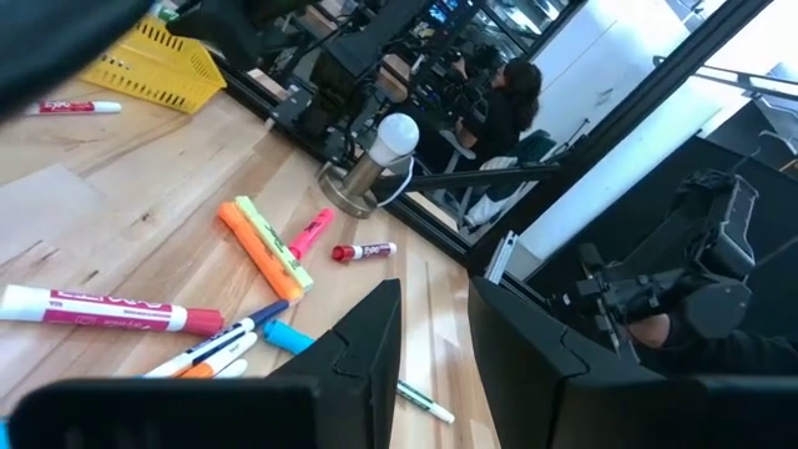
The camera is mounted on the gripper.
If the photo is rotated 180 degrees, on which side of the pink marker at (29, 304) does the orange marker at (283, 284) appear, right or left?

Left

To push the pink marker at (29, 304) closer to the orange marker at (283, 284), which way in the camera image should the gripper shove it, left or right?

Right

